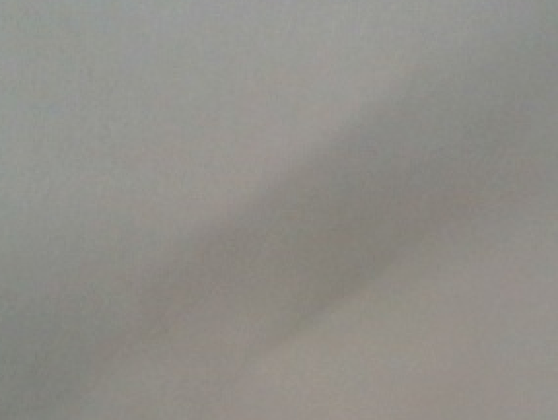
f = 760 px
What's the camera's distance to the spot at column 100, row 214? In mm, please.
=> 225 millimetres
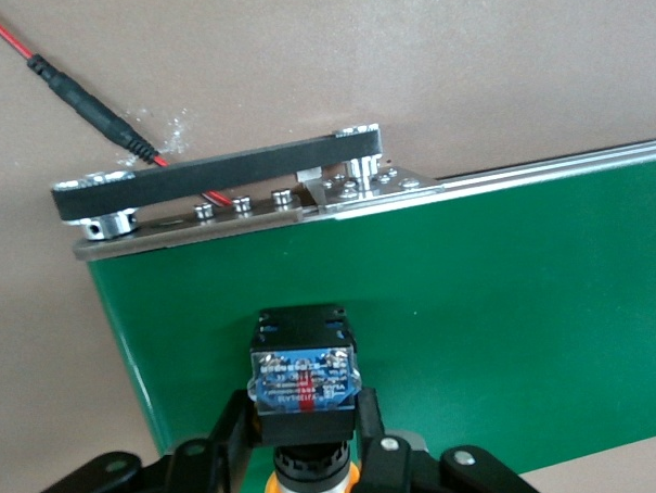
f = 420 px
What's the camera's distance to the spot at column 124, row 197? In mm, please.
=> 144 millimetres
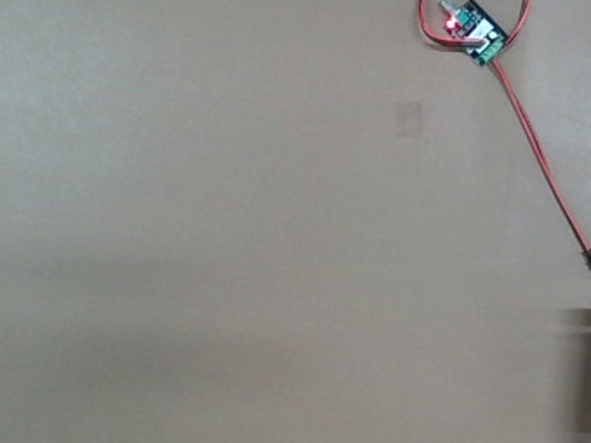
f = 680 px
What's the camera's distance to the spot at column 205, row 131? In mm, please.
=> 612 millimetres
